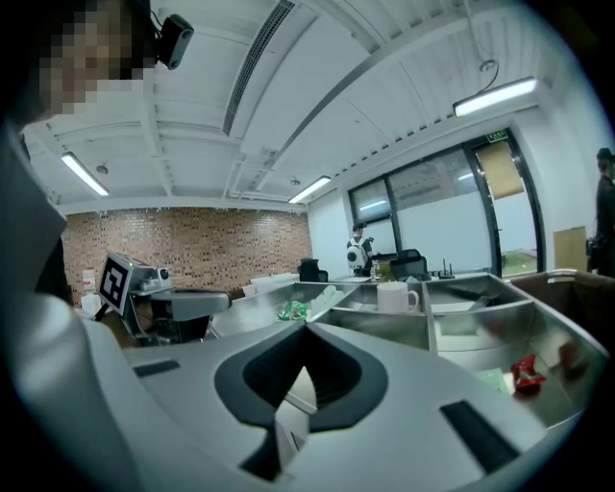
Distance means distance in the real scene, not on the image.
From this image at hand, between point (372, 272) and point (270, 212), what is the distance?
285.3 cm

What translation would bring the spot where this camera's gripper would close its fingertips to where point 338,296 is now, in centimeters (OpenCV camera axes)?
(11.2, 11.4, 34.8)

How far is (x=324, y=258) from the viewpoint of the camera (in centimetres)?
383.7

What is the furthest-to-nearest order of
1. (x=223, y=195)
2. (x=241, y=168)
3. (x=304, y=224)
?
(x=304, y=224), (x=223, y=195), (x=241, y=168)

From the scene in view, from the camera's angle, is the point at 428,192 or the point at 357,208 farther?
the point at 357,208

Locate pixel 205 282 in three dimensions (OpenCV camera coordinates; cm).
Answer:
(-218.3, 79.6, 272.4)

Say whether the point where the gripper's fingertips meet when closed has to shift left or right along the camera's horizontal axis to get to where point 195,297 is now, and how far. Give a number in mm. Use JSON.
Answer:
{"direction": "left", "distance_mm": 132}

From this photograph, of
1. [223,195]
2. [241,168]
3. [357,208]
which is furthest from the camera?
[357,208]

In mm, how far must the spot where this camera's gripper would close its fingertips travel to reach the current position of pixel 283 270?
3738

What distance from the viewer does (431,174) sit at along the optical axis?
1.944m

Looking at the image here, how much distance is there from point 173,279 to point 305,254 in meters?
3.290

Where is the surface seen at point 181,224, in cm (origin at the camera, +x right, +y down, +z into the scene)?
(-267.8, -44.5, 253.4)

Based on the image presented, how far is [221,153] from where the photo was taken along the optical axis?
6.249 feet

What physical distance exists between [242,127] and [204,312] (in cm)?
198.6

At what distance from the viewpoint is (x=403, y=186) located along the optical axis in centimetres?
239.9

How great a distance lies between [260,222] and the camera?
3525mm

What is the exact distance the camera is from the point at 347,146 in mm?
2200

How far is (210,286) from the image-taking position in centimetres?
278.3

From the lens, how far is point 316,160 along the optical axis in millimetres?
2559

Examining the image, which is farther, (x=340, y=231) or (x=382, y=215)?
(x=340, y=231)

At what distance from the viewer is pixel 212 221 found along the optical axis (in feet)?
9.554

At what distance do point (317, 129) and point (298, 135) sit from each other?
43.8cm

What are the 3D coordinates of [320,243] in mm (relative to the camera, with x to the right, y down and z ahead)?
(376, -42, 3917)

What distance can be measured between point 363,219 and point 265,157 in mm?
2393

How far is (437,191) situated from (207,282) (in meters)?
4.798

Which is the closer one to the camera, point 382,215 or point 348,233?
point 382,215

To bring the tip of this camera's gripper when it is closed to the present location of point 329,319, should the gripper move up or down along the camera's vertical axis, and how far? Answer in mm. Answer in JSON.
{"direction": "down", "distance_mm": 125}
